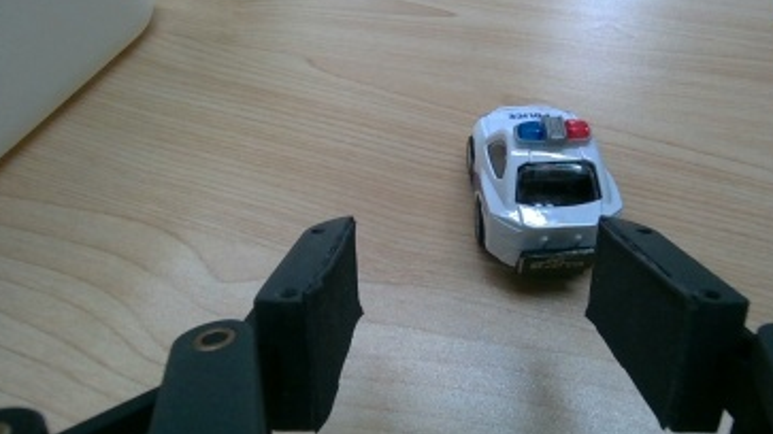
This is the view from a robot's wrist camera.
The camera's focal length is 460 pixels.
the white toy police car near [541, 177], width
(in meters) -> approx. 0.040 m
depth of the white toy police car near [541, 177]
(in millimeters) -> approx. 132 mm
